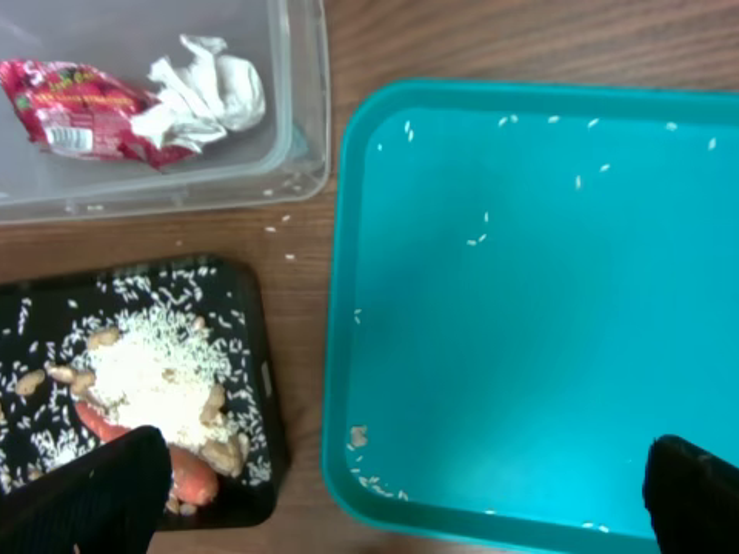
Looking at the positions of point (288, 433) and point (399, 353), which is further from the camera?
point (288, 433)

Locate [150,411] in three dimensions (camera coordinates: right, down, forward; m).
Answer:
(-0.163, 0.101, 0.386)

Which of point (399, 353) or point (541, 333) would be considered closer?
point (541, 333)

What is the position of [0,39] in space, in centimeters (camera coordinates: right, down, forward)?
(-26.9, -17.5, 38.7)

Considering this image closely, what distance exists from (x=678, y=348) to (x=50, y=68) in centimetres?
44.2

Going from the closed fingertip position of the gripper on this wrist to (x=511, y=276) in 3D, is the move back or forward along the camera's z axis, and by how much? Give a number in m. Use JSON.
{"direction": "forward", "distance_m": 0.227}

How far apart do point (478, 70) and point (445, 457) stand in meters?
0.262

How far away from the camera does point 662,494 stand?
0.086 metres

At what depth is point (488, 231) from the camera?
0.322m

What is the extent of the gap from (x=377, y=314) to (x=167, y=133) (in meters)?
0.172

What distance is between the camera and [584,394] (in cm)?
31.9

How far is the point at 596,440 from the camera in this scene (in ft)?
1.052

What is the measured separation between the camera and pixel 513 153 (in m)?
0.314

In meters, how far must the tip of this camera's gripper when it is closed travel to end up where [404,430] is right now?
0.266

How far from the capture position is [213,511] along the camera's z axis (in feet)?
1.201

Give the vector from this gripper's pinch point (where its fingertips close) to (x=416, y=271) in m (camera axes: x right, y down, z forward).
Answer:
(0.025, -0.038, 0.241)

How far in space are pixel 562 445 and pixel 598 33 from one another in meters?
0.268

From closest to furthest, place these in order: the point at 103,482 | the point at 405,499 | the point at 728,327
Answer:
the point at 103,482
the point at 728,327
the point at 405,499

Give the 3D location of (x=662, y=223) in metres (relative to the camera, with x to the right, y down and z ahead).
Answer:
(0.184, -0.033, 0.298)

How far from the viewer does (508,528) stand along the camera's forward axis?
0.335m

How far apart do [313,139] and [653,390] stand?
0.896 feet

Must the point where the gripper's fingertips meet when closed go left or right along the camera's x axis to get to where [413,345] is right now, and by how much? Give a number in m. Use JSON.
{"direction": "right", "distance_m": 0.024}

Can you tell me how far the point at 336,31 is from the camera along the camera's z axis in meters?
0.337

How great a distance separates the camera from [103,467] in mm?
79

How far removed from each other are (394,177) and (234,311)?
0.492 feet

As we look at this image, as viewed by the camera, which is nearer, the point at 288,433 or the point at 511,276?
the point at 511,276

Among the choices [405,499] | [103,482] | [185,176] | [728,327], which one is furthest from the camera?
[405,499]
